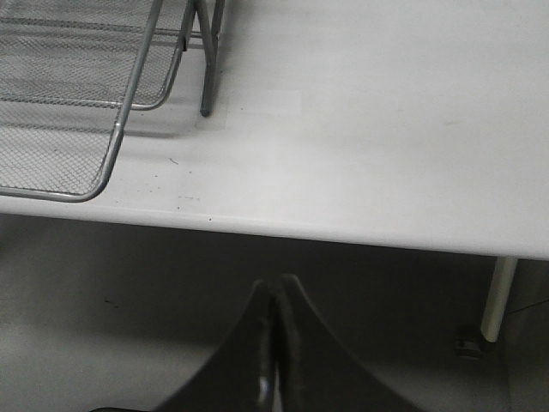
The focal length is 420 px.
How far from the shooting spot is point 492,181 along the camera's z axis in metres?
0.388

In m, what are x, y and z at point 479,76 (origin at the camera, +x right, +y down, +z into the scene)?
(0.212, -0.122, 0.436)

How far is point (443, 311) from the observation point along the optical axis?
1.072m

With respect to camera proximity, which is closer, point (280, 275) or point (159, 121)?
point (159, 121)

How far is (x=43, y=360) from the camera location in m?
1.070

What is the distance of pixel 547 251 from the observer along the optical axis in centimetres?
36.2

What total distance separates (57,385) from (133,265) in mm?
331

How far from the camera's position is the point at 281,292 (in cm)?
10.2

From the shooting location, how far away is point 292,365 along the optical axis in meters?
0.072

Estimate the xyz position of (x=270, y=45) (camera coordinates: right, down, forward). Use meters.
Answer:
(-0.001, -0.165, 0.464)

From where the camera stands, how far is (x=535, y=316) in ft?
2.866

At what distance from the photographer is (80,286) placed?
1.144 metres

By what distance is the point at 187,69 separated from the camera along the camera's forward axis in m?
0.455

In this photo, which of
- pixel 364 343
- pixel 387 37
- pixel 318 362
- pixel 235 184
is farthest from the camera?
pixel 364 343

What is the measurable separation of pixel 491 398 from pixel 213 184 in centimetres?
94.2

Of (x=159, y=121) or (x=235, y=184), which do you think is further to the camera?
(x=159, y=121)

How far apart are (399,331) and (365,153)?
788 mm

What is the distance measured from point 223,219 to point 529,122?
309mm

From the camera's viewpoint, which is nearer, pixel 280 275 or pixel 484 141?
pixel 484 141

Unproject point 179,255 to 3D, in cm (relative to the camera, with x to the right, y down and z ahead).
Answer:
(-25.2, 16.2, 115.8)

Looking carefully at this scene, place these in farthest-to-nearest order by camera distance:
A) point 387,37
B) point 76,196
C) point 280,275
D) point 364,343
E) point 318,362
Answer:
point 280,275 > point 364,343 > point 387,37 > point 76,196 > point 318,362

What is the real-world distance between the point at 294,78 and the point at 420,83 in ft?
0.424

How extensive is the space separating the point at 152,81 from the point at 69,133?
0.341ft
